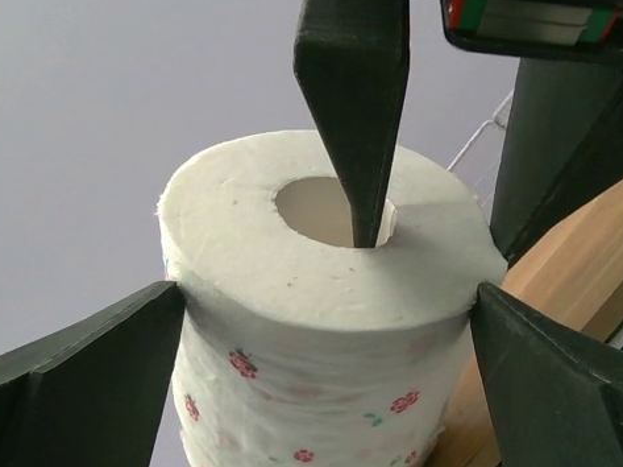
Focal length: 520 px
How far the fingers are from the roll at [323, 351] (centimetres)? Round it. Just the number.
3
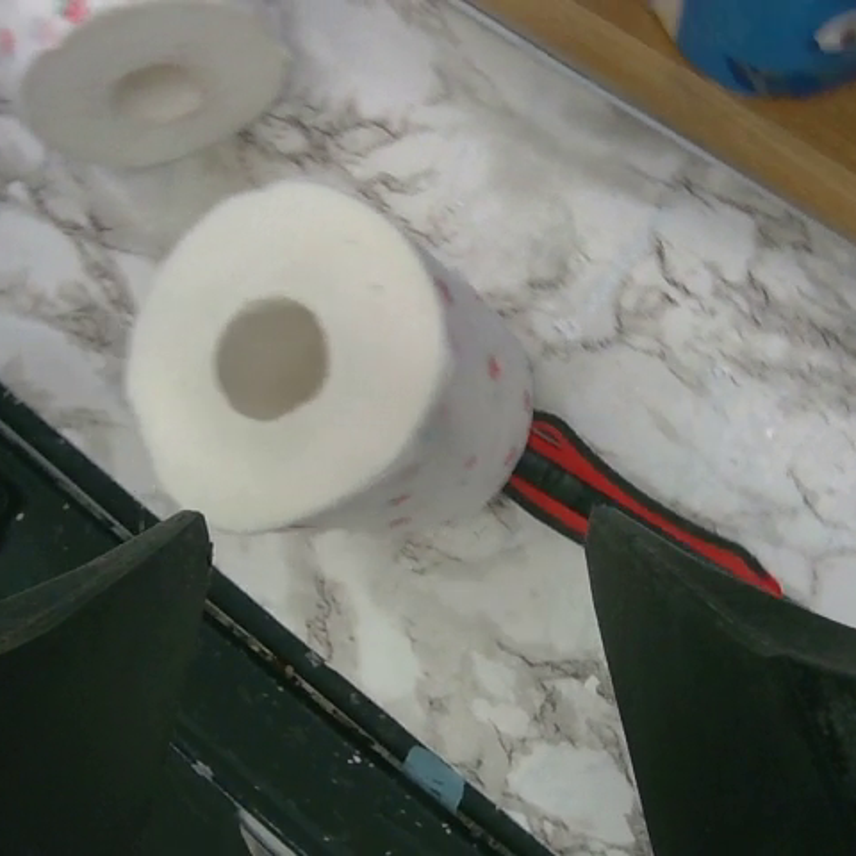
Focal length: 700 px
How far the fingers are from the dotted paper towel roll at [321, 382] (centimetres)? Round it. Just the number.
7
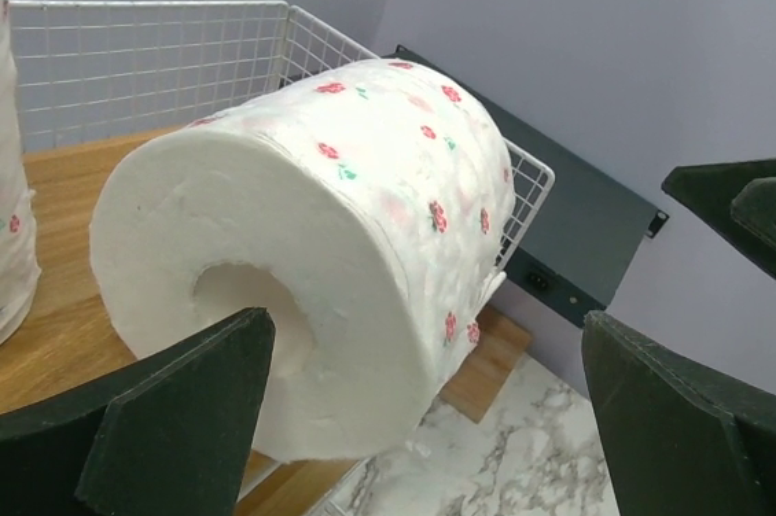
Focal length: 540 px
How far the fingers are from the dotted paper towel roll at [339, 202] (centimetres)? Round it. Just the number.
4
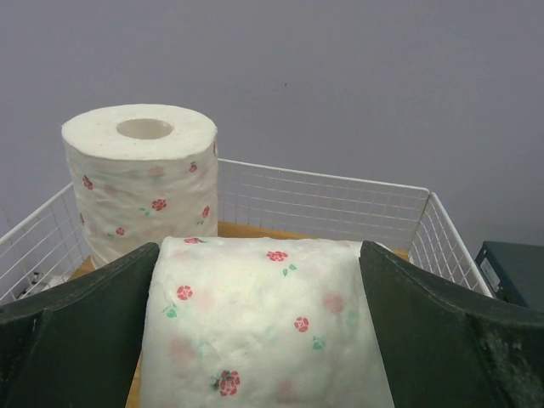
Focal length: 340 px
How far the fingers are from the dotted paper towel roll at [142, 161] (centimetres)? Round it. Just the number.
10
